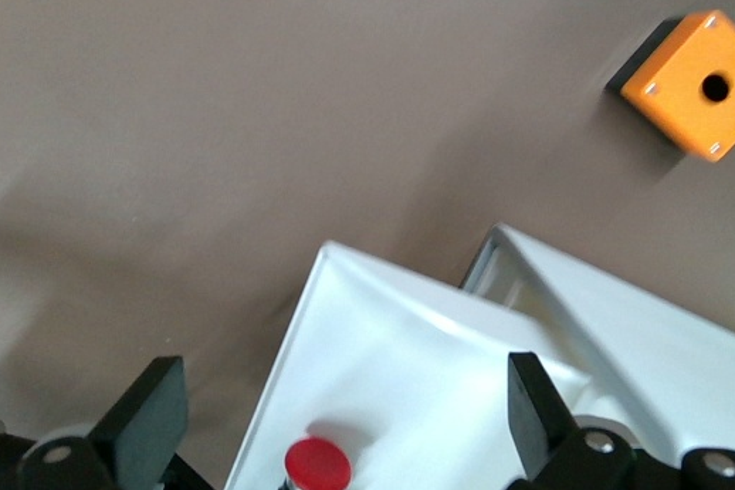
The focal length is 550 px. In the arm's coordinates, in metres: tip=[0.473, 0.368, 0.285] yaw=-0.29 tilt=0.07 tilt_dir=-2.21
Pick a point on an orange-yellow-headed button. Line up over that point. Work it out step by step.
Orange-yellow-headed button: at (701, 83)
Where the gripper would land: (374, 172)
Gap right in the image ≈ 0.229 m
Gap up in the image ≈ 0.072 m
Image right, in the arm's axes = (cos(yaw), sin(yaw)) = (cos(-0.29), sin(-0.29)) = (0.958, -0.286)
Image up, in the arm's axes = (-sin(yaw), cos(yaw)) = (0.286, 0.958)
Move = gap right * image right + gap up * image up = 0.229 * (0.958, -0.286) + 0.072 * (0.286, 0.958) = (0.240, 0.003) m
New position = tip + move = (0.473, 0.368) + (0.240, 0.003) = (0.713, 0.371) m
Distance to move = sqrt(0.240^2 + 0.003^2) = 0.240 m
Lined up before the move (within 0.02 m)? 0.240 >= 0.02, so no
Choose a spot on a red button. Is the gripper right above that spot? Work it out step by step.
Red button: at (317, 466)
Where the gripper would land: (374, 172)
Gap right in the image ≈ -0.031 m
Gap up in the image ≈ -0.149 m
Image right, in the arm's axes = (cos(yaw), sin(yaw)) = (cos(-0.29), sin(-0.29)) = (0.958, -0.286)
Image up, in the arm's axes = (-sin(yaw), cos(yaw)) = (0.286, 0.958)
Move = gap right * image right + gap up * image up = -0.031 * (0.958, -0.286) + (-0.149) * (0.286, 0.958) = (-0.072, -0.134) m
New position = tip + move = (0.473, 0.368) + (-0.072, -0.134) = (0.401, 0.234) m
Distance to move = sqrt((-0.072)^2 + (-0.134)^2) = 0.152 m
Lined up (within 0.02 m)? 0.152 >= 0.02, so no
